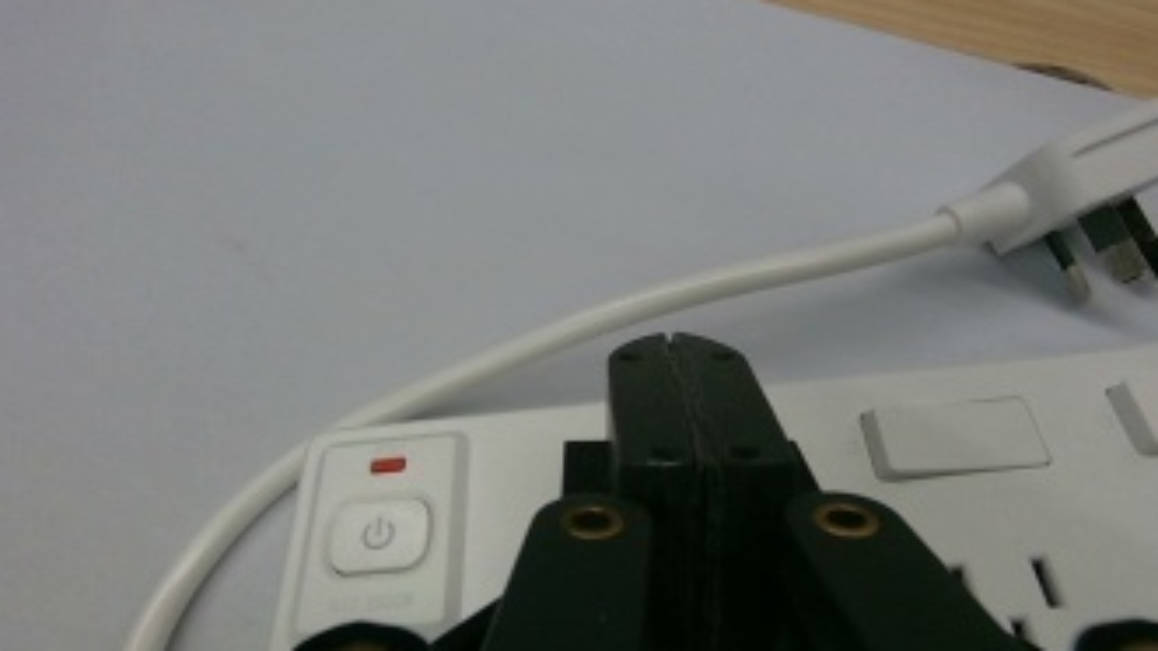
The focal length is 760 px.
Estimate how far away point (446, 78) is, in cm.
26.2
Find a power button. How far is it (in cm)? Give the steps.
Pixel: (379, 530)
Edge pixels: (330, 537), (428, 537)
Size in pixels = 428 - 330 = 98 px
Actual size ~ 1.8 cm
Distance = focal length * actual size / size in pixels = 760 * 1.8 / 98 = 14.0 cm
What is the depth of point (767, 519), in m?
0.08
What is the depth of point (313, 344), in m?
0.20
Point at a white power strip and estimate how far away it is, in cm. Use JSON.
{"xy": [1117, 481], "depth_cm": 12.6}
